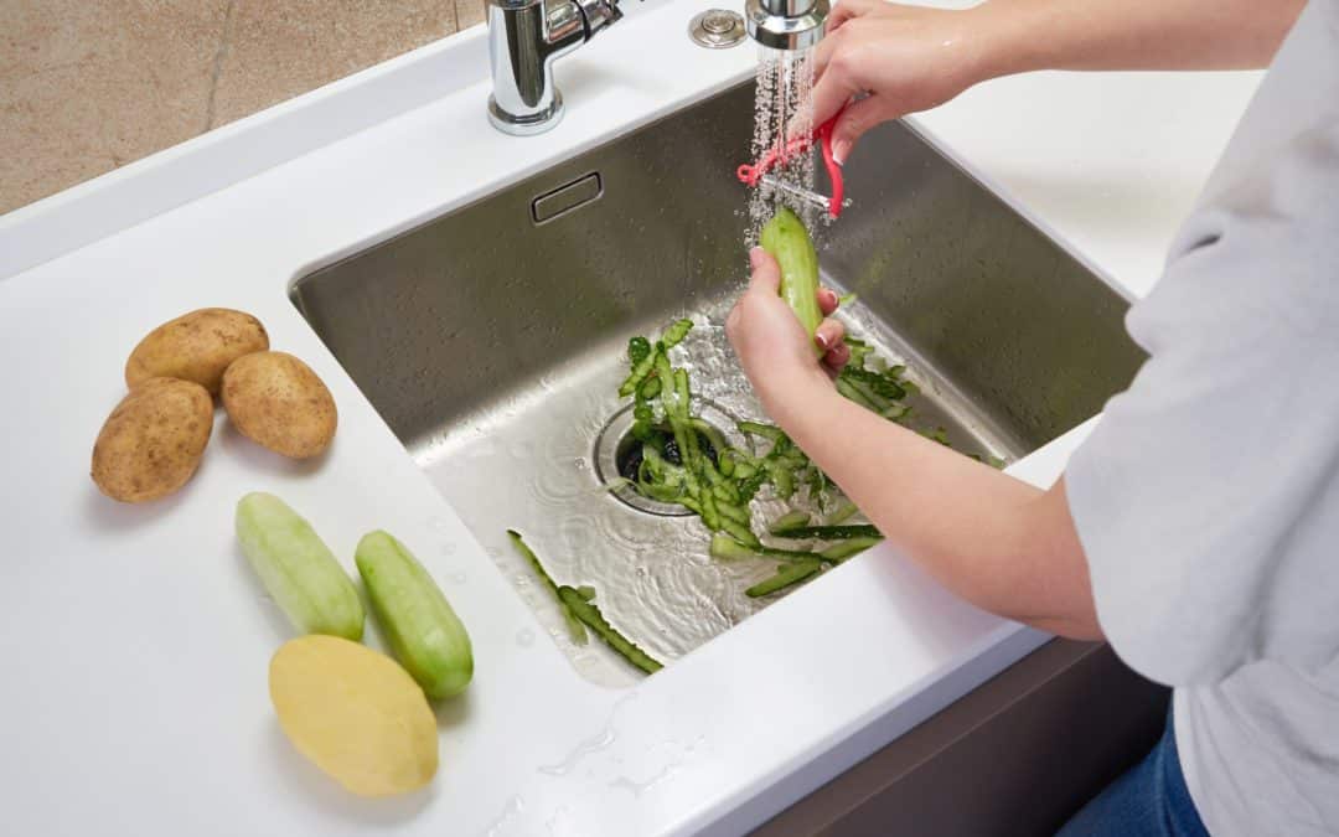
With the gripper opened to 5.5cm, will the drain strainer at (630,453) fit between the fingers? Yes or no? Answer: no
With the gripper opened to 2.8cm, will the potato at (353,714) fit between the fingers? Yes or no? Answer: no
With the gripper opened to 4cm, will the brown-skinned potato at (196,347) fit between the fingers? Yes or no? Answer: no
With the gripper opened to 8.3cm, will the cucumber at (415,616) fit between the fingers? Yes or no? Answer: yes
